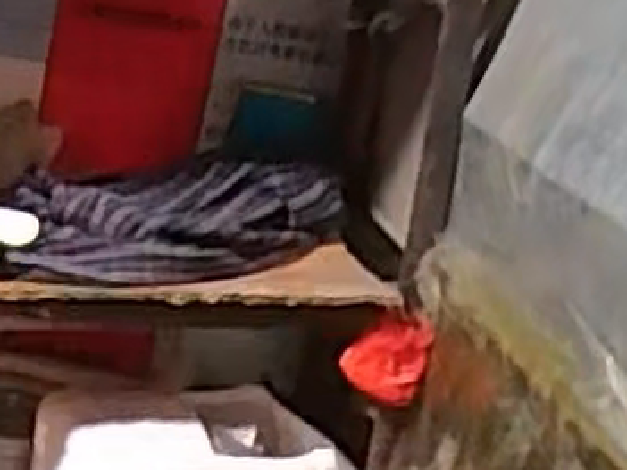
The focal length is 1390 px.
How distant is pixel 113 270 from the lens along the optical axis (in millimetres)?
1046

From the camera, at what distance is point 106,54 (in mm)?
1229

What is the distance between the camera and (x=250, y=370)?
135.0cm

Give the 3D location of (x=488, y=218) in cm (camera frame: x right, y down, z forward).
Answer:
(12.8, -1.2, 105.4)

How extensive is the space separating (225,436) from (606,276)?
410 mm

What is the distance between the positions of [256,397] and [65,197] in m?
0.315

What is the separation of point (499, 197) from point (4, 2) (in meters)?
0.481

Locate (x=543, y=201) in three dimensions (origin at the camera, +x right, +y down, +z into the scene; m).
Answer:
(0.153, -0.023, 0.961)

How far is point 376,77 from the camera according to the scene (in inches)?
49.92

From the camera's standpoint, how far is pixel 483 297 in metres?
1.044

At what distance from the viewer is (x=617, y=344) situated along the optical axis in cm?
86.2

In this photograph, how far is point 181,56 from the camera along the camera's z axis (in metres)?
1.242

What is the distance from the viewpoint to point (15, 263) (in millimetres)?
1041

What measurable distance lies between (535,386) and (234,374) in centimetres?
43.7

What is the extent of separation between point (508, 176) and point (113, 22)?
39.3 centimetres

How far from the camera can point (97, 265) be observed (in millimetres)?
1049

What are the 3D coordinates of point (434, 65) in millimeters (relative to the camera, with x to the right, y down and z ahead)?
(100, -143, 1188)

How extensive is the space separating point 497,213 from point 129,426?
0.351 metres
